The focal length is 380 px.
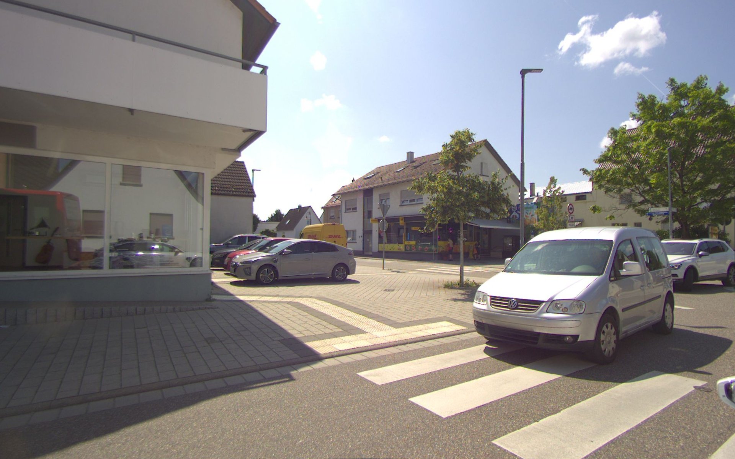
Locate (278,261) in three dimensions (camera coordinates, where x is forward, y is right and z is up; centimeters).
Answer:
(1238, -300, -91)

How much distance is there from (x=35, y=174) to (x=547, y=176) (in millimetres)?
24297

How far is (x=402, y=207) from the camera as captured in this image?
1352 inches

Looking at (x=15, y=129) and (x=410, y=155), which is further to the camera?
(x=410, y=155)

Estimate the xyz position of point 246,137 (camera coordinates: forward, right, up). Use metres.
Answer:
(8.26, -2.72, 2.00)

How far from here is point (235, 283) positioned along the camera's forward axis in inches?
460

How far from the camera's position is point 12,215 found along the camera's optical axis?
1120 centimetres

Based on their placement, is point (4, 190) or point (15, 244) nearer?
point (4, 190)

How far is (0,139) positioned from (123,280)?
323cm

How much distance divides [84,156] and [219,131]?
2.79 metres

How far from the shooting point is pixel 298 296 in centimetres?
923

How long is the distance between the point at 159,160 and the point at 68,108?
207 centimetres

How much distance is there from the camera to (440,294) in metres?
10.0

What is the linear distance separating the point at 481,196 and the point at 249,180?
1586 cm

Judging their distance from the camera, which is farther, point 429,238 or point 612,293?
point 429,238

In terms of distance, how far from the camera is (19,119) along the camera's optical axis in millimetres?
7085

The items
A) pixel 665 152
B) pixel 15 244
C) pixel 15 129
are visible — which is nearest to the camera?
pixel 15 129

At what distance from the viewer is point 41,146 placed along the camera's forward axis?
7.26 meters

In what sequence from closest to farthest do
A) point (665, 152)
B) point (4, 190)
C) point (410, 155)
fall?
1. point (4, 190)
2. point (665, 152)
3. point (410, 155)

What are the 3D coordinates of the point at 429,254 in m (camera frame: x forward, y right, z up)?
(31.39, 4.94, -1.80)

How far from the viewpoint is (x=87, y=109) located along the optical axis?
257 inches

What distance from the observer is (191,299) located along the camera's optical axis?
857 centimetres

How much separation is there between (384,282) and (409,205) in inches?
841
